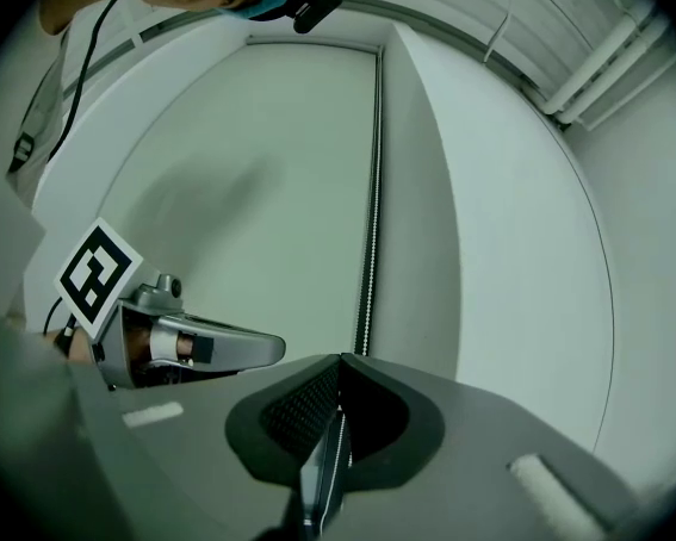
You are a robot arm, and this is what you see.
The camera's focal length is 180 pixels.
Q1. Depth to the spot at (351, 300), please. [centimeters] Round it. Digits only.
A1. 29

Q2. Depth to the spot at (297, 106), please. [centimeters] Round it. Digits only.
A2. 40

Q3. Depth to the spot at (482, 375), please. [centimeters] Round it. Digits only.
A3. 10

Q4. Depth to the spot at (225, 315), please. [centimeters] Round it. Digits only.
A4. 25

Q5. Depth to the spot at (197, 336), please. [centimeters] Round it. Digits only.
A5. 11

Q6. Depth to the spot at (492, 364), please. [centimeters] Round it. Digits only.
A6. 10

